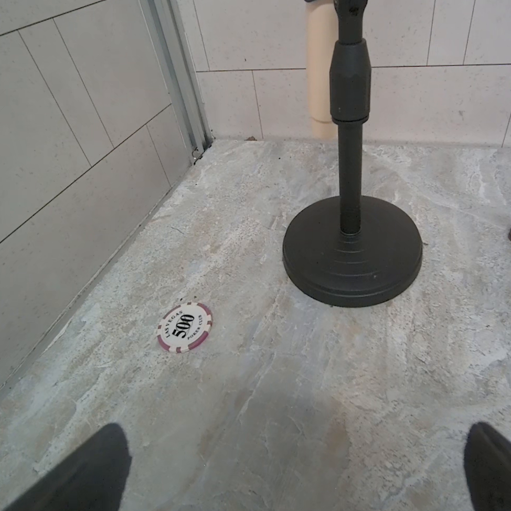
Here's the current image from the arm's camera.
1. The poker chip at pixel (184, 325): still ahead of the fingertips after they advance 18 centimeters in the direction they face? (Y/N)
N
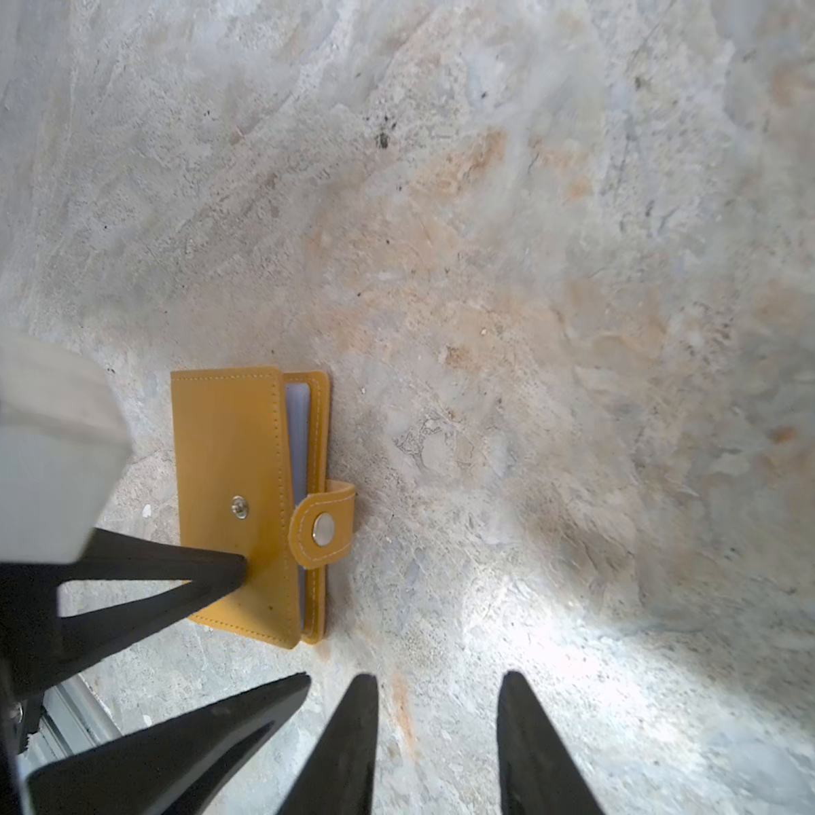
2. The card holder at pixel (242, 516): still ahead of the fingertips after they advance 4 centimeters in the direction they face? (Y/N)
Y
